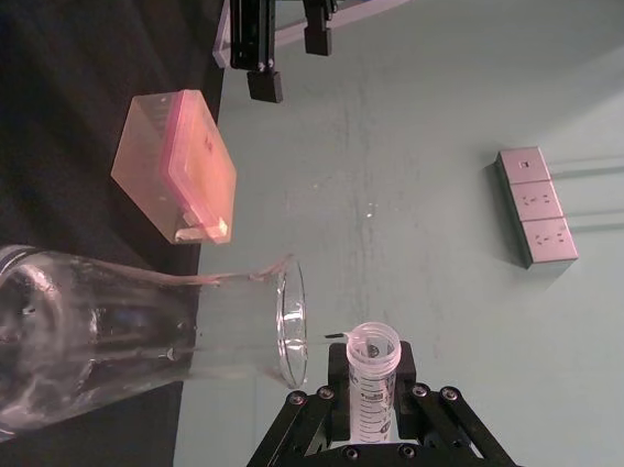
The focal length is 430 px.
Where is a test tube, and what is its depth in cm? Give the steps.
Pixel: (372, 341)
Endpoints: (350, 382), (394, 382)
Size in the image = 394 - 350 = 44 px
True size ≈ 1.5 cm
Distance from the camera = focal length * true size / size in the image = 430 * 1.5 / 44 = 14.7 cm
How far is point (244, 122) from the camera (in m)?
1.001
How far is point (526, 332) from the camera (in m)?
0.743
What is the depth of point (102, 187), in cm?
29.8
